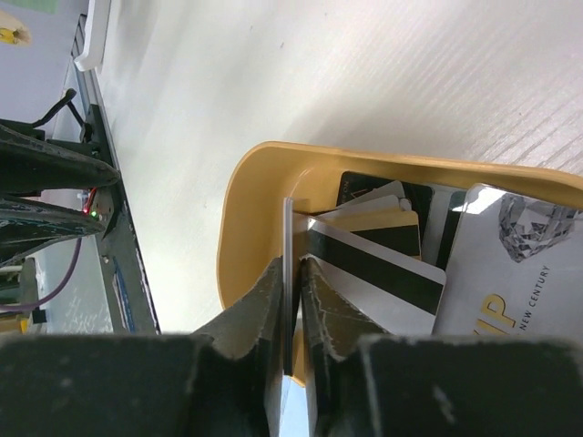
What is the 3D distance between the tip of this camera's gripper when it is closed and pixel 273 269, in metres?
0.023

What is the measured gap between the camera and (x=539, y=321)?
12.7 cm

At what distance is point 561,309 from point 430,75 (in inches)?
4.22

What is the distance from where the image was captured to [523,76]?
0.144 metres

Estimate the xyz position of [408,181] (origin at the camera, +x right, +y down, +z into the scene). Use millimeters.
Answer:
(51, -16, 172)

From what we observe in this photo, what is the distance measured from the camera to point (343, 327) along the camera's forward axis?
0.267 ft

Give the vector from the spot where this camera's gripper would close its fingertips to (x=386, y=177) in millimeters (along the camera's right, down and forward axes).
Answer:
(43, -36, 31)

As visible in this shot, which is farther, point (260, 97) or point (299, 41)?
point (260, 97)

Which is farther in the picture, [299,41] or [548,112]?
[299,41]

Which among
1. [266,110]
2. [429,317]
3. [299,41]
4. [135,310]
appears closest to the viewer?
[429,317]

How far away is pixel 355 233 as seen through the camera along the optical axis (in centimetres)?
18.4

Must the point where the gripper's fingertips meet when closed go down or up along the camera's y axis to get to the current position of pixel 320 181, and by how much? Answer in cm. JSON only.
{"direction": "up", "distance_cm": 3.7}

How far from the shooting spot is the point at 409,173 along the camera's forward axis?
16.8 cm

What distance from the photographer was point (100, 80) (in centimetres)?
56.3

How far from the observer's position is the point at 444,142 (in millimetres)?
167

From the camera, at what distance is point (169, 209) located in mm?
377

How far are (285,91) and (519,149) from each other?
147mm

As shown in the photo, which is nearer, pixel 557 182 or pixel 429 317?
pixel 557 182

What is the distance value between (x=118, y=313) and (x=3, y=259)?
305 mm

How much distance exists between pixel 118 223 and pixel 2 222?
0.324 metres

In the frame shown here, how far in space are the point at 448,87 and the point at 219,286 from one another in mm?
151

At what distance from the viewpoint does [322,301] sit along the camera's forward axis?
0.322ft

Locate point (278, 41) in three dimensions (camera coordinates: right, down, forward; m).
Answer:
(-0.009, -0.115, 0.255)

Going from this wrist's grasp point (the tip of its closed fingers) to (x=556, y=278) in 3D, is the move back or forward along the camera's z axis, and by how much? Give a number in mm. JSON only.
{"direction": "back", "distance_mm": 25}

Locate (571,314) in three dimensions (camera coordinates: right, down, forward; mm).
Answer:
(88, 30, 121)

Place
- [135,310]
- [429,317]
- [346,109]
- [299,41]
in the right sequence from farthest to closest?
[135,310] > [299,41] > [346,109] > [429,317]
